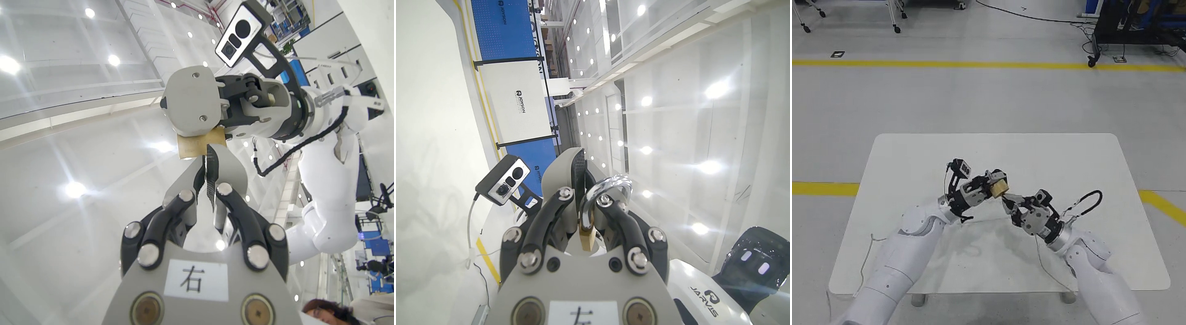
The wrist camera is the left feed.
depth of the surface at (x=120, y=42)	3.8 m
the surface at (x=147, y=78) range from camera	4.0 m
the surface at (x=107, y=53) depth	3.5 m
estimated depth of the surface at (x=116, y=196)	3.1 m
